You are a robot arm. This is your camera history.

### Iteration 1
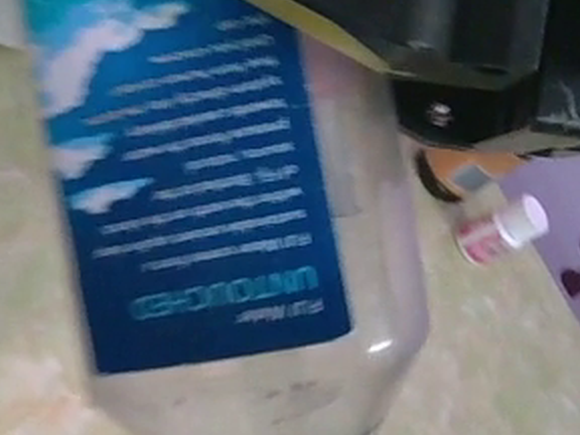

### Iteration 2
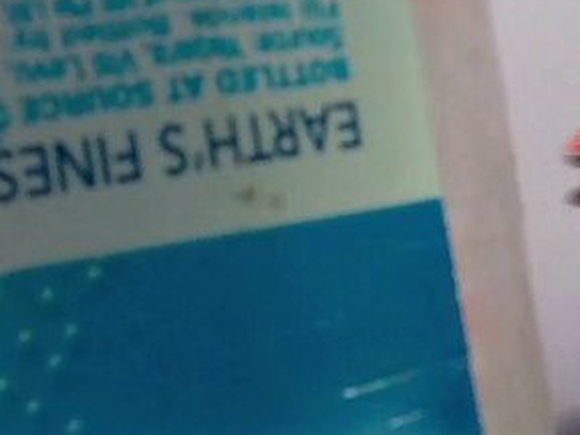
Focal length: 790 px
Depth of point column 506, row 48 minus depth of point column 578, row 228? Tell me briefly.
Something like -4.1 in.

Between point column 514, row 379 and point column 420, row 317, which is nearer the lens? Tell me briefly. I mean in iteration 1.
Point column 420, row 317, it seems.

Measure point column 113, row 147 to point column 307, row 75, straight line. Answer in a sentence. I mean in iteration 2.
The distance is about 0.6 in.

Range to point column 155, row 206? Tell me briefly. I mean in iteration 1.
Around 4.4 in.

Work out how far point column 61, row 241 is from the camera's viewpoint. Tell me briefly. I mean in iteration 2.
Approximately 2.0 in.

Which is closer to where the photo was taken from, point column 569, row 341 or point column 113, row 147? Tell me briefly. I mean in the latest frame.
Point column 113, row 147, I think.

